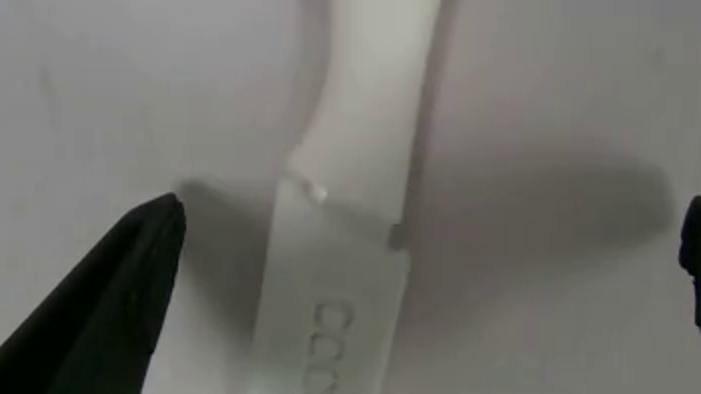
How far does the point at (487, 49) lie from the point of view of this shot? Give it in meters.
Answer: Depth: 0.121 m.
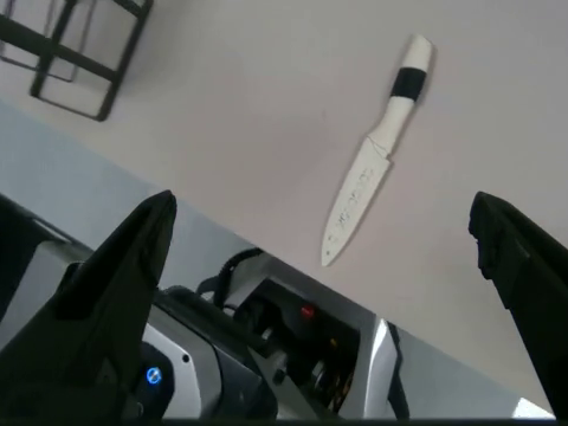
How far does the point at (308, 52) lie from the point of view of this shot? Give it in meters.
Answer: Depth: 0.347 m.
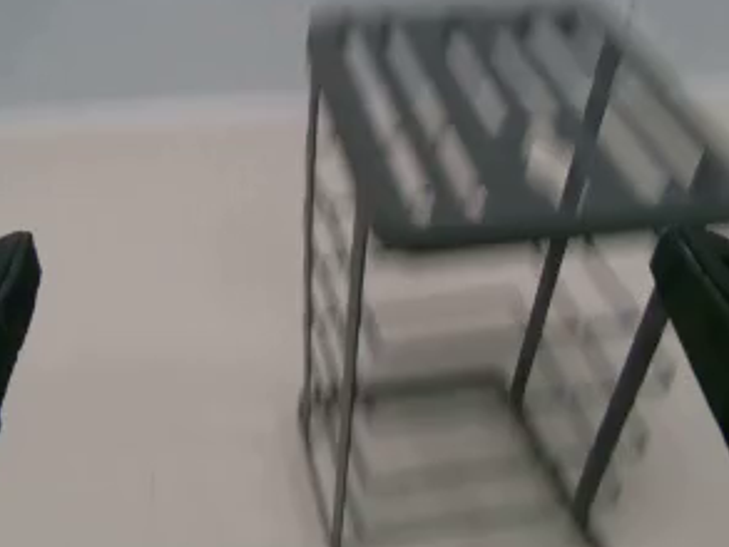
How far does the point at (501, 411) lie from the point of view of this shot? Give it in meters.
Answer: Depth: 0.446 m.
